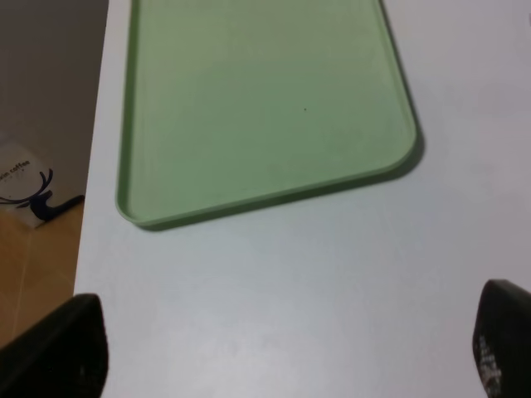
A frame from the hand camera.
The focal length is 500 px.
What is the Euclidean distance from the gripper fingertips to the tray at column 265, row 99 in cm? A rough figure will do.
Approximately 25 cm
